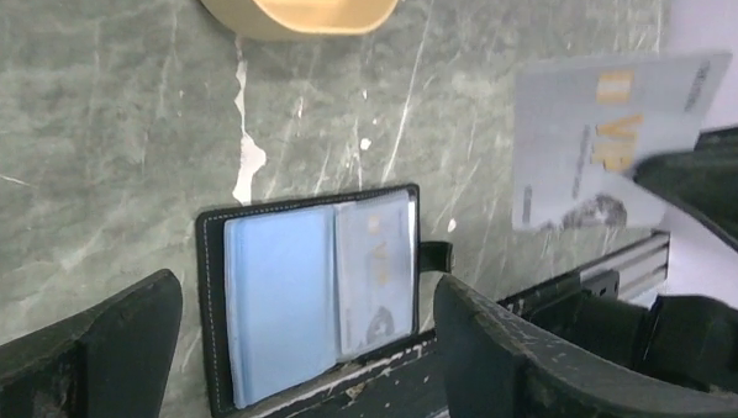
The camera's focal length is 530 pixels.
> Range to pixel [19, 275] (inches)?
7.6
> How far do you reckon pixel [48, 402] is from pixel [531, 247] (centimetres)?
44.8
